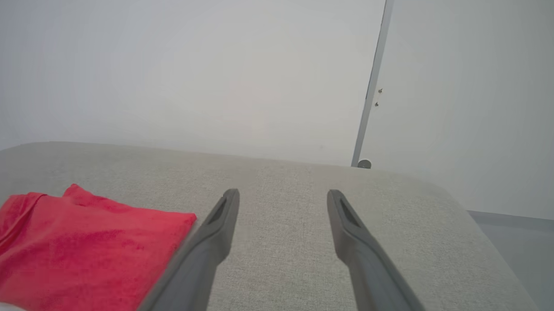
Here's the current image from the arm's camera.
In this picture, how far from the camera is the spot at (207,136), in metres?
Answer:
0.691
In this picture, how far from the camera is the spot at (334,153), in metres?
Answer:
0.674
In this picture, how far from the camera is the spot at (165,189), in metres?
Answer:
0.367
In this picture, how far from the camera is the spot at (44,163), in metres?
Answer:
0.462
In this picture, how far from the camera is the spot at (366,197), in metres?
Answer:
0.378
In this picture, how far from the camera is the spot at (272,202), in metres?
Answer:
0.349
